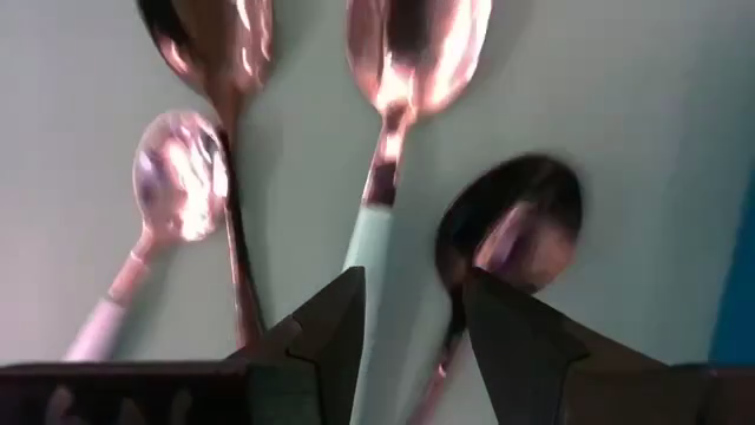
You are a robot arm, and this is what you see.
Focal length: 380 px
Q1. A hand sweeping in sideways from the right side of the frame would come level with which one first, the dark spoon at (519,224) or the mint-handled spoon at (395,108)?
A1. the dark spoon

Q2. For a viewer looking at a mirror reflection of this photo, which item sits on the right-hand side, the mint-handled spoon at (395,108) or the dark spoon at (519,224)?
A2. the mint-handled spoon

